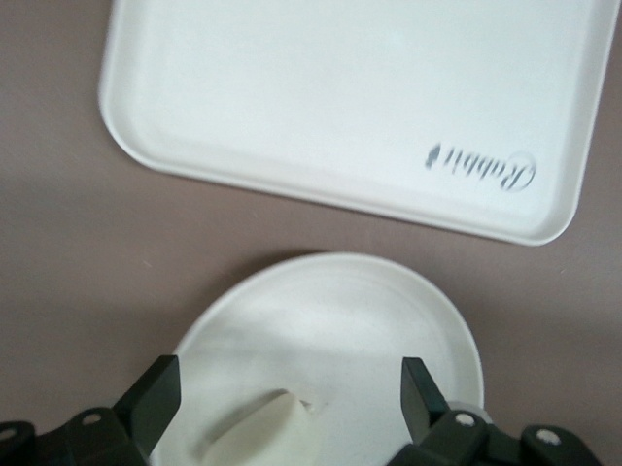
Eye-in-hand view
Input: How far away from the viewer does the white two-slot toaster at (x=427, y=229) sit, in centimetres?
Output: No white two-slot toaster in this image.
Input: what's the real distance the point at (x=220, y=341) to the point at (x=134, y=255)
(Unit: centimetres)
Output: 7.0
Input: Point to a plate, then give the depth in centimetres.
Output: (x=330, y=320), 24.5 centimeters
